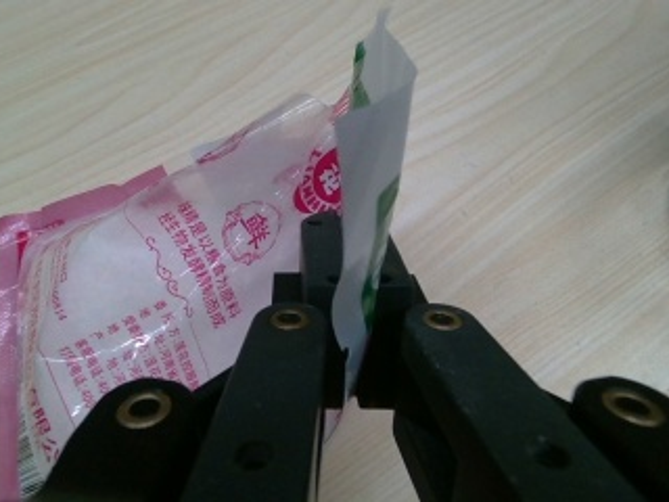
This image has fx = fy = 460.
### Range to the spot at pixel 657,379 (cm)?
19.5 centimeters

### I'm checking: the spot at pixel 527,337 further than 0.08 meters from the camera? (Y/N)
Y

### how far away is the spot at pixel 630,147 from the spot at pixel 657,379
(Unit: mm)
118 millimeters

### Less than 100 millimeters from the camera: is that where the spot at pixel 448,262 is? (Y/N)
N

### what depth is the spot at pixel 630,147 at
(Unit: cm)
24.2 centimeters

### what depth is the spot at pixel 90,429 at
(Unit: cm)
5.4 centimeters

